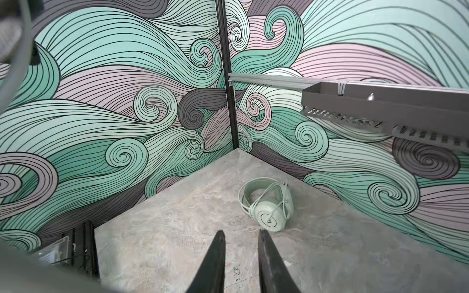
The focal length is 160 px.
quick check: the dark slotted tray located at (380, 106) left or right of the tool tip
right
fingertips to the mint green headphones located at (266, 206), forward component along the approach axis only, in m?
Looks like 0.306 m.
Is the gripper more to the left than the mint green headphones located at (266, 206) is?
yes
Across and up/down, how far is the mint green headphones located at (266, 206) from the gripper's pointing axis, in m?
Move the gripper 0.082 m to the right and 0.298 m down.
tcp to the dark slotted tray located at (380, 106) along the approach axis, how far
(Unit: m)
About 0.257 m along the axis.
